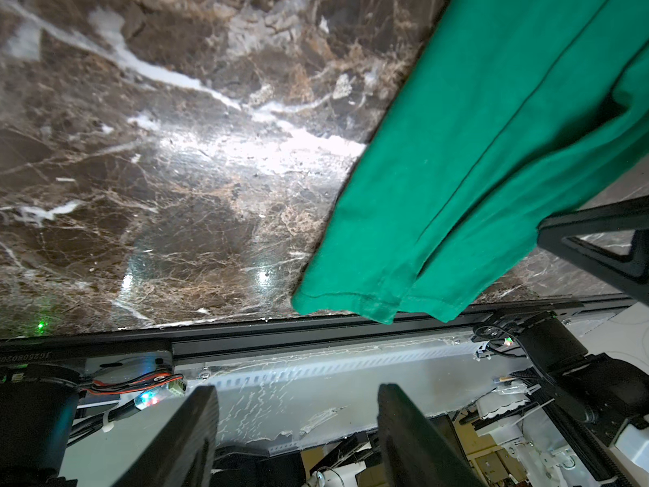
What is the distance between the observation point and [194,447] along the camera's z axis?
2.80 inches

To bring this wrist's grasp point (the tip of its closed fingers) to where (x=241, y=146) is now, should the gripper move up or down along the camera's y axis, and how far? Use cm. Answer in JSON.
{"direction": "up", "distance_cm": 9.7}

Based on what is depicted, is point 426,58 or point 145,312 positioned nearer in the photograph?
point 426,58

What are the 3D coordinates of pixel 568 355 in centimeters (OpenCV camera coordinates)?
(32.6, 14.1, 40.5)

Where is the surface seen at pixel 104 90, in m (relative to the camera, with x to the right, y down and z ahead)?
(-0.090, -0.059, 0.102)

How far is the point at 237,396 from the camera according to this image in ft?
1.094

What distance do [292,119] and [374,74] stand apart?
0.146 feet

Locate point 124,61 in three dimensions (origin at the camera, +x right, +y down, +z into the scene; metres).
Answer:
(-0.078, -0.067, 0.099)

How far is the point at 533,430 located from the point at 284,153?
1.540 metres

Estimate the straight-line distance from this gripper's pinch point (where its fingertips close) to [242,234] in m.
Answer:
0.107

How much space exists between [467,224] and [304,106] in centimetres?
16.0

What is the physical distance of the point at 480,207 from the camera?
21.9cm

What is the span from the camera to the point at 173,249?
0.164m

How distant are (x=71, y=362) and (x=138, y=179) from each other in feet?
0.520

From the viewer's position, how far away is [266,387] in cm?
34.1

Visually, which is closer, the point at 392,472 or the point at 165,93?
the point at 392,472

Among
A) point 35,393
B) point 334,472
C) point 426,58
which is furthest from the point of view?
point 334,472

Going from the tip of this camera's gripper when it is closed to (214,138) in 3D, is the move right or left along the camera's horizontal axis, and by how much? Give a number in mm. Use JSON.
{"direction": "left", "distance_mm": 44}

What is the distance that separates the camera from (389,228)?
0.675ft

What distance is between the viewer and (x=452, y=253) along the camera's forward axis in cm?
24.9

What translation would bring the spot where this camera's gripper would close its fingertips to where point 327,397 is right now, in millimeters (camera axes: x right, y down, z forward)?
(13, 181, 346)

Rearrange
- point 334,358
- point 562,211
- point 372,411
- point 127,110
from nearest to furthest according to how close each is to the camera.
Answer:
point 127,110, point 562,211, point 334,358, point 372,411

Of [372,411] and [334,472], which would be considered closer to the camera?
[372,411]

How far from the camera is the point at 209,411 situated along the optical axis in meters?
0.083

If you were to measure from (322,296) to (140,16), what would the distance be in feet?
0.655

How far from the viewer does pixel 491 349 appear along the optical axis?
1.659 feet

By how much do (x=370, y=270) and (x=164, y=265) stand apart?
15.7 centimetres
